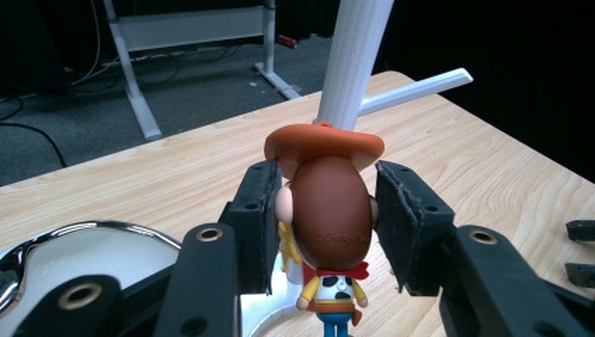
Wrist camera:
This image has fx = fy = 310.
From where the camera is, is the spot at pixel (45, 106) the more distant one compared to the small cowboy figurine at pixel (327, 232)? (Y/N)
Y.
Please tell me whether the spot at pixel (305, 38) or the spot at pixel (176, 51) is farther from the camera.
The spot at pixel (305, 38).
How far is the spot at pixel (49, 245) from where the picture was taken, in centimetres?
16 cm.
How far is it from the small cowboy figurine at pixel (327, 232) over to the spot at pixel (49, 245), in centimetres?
17 cm.
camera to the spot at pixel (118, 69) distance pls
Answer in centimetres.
177 cm.
